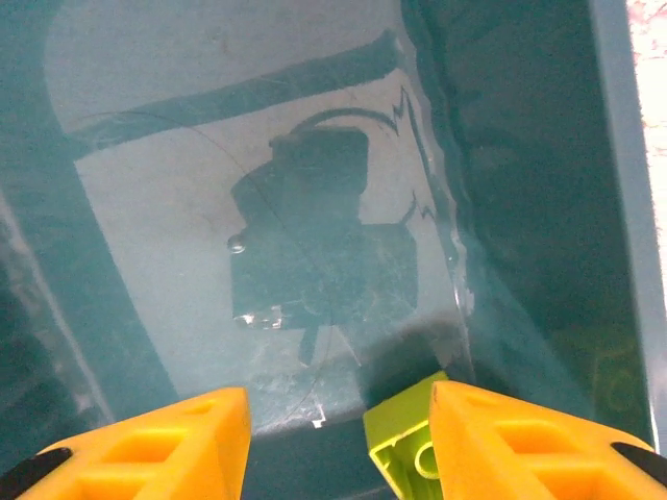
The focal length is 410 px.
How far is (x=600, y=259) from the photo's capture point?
7.6cm

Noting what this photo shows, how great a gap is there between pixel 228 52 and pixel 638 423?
0.437 feet

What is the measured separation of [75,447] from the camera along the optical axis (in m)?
0.065

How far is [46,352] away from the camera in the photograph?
0.126 metres

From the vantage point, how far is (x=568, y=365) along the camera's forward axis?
0.097m

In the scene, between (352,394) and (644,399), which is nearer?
(644,399)

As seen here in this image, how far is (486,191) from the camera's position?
0.112m

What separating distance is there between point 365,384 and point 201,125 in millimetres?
99

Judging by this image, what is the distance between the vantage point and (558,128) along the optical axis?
77mm

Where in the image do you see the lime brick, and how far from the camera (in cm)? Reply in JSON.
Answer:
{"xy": [401, 443], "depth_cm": 12.5}

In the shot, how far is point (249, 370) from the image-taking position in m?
0.138

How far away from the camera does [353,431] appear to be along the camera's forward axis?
14.4 cm

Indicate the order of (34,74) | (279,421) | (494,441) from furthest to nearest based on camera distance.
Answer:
(279,421) → (34,74) → (494,441)

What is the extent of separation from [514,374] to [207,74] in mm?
130

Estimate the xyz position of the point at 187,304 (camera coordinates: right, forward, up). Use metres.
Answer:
(-0.048, 0.132, -0.018)

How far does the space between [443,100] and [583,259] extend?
60 mm

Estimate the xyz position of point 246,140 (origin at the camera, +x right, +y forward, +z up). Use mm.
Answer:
(-27, 122, 33)

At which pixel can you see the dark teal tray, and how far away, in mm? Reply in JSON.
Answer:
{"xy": [521, 156], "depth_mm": 92}

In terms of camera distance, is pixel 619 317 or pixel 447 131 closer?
pixel 619 317
